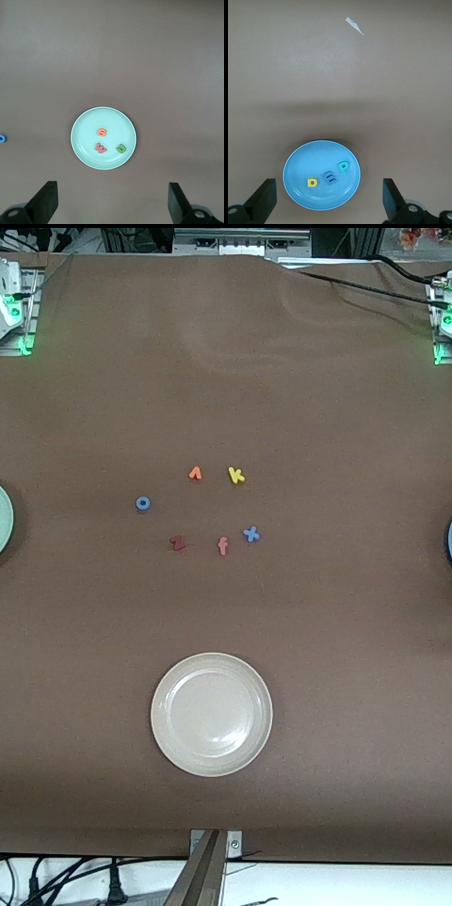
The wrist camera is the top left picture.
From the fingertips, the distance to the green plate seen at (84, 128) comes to 17.3 in.
